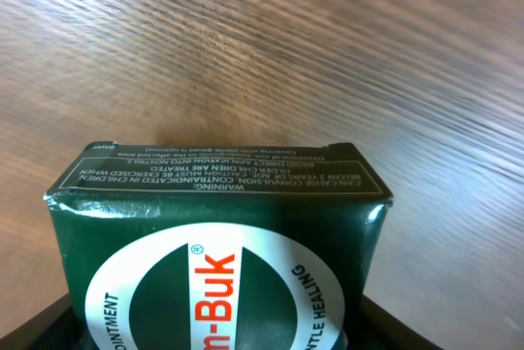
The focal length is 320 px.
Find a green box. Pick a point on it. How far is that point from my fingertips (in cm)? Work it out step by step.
Where the fingertips would meet: at (214, 287), depth ≈ 9.5 cm
Green box: at (218, 236), depth ≈ 5.8 cm
Forward = object depth − fingertip depth = 5.8 − 9.5 = -3.7 cm
Right of the fingertips ≈ 0.1 cm
Down from the fingertips ≈ -2.3 cm
Straight-line distance = √(forward² + right² + down²) = √((-3.7)² + 0.1² + (-2.3)²) = 4.4 cm
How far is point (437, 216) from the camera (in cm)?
11.8
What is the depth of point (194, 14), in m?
0.09
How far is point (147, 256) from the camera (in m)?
0.06
